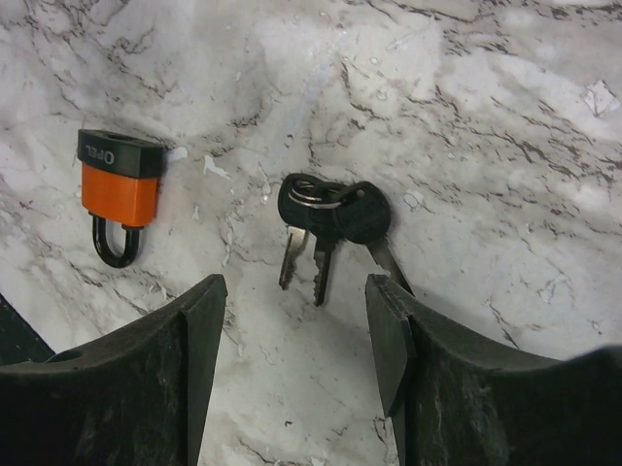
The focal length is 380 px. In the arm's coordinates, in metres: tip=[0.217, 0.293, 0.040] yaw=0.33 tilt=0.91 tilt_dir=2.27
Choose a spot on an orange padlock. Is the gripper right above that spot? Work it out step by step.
Orange padlock: pixel (121, 165)
Where the gripper would land: (317, 273)
Offset right in the image ≈ -0.092 m
Offset up in the image ≈ 0.050 m
Image right, in the arm's axes = (cos(yaw), sin(yaw)) = (cos(0.33), sin(0.33)) = (0.946, 0.324)
Image up, in the arm's axes = (-sin(yaw), cos(yaw)) = (-0.324, 0.946)
Move = offset right × image right + offset up × image up = -0.092 × (0.946, 0.324) + 0.050 × (-0.324, 0.946) = (-0.103, 0.017) m
Goal = tip + move = (0.217, 0.293) + (-0.103, 0.017) = (0.114, 0.310) m
Length of the move = √((-0.103)² + 0.017²) = 0.104 m
Lined up (within 0.02 m)? 0.104 ≥ 0.02, so no
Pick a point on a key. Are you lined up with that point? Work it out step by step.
Key: pixel (362, 217)
Where the gripper would land: (317, 273)
Offset right in the image ≈ 0.023 m
Offset up in the image ≈ 0.025 m
Image right, in the arm's axes = (cos(yaw), sin(yaw)) = (cos(0.33), sin(0.33)) = (0.946, 0.324)
Image up, in the arm's axes = (-sin(yaw), cos(yaw)) = (-0.324, 0.946)
Move = offset right × image right + offset up × image up = 0.023 × (0.946, 0.324) + 0.025 × (-0.324, 0.946) = (0.014, 0.031) m
Goal = tip + move = (0.217, 0.293) + (0.014, 0.031) = (0.231, 0.324) m
Length of the move = √(0.014² + 0.031²) = 0.034 m
Lined up (within 0.02 m)? 0.034 ≥ 0.02, so no
